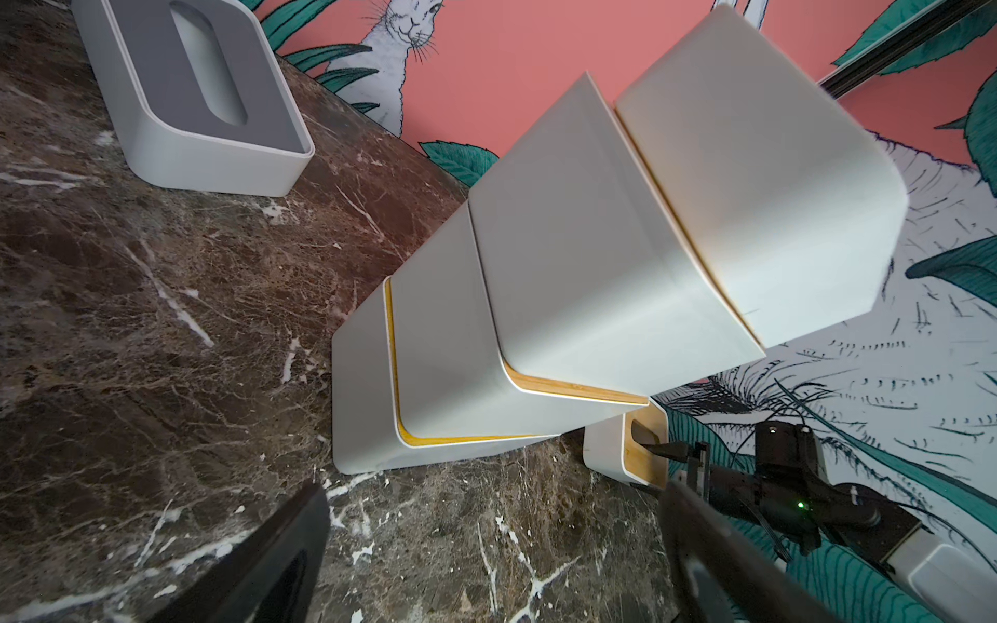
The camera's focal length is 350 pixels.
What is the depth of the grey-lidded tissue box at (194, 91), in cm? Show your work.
Real span ≈ 14.4 cm
Edges: (112, 121), (276, 62)
Span in pixels = √((276 - 112)² + (121 - 62)²) = 174 px
Depth = focal length · real span / span in pixels = 350 · 14.4 / 174 = 29.0 cm
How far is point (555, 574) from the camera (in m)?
0.398
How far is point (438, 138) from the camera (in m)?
0.632
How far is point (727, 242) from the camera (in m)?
0.137
